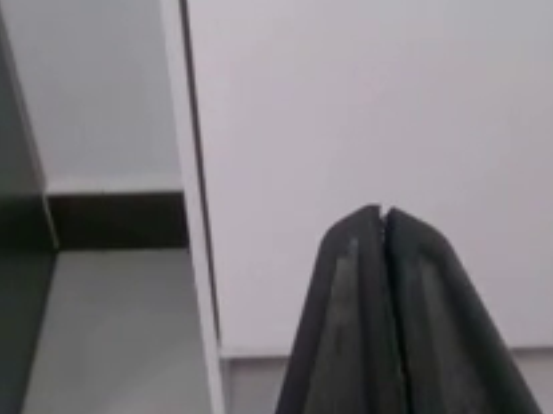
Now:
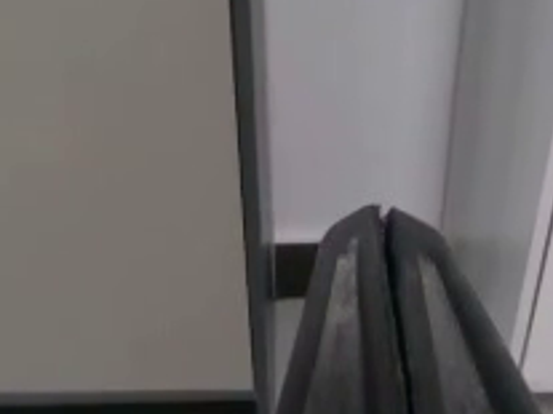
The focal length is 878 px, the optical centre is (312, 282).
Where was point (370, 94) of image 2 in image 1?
[114, 41]
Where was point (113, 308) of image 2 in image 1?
out of view
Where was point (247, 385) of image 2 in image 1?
out of view
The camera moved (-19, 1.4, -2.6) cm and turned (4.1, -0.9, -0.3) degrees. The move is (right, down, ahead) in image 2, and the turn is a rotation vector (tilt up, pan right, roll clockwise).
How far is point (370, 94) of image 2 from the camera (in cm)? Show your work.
In image 1: (114, 41)
Lens distortion: small
With the camera's turn undone = (114, 41) rotated by (-4.1, 0.9, 0.3) degrees = (133, 107)
Shift in x = 133 - 370 = -237 px
Pixels from centre = 133 - 312 = -179 px
Depth = (focal length * move right - pixels from centre * move ahead) / shift = (878 * (-19) - (-179) * (-2.6)) / (-237) = (-16682 - 465.4) / (-237) = -17147.4 / (-237) = 72.4 cm
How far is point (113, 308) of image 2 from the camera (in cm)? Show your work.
In image 1: out of view, so can't triangulate
Depth by eye ≈ 53.1 cm
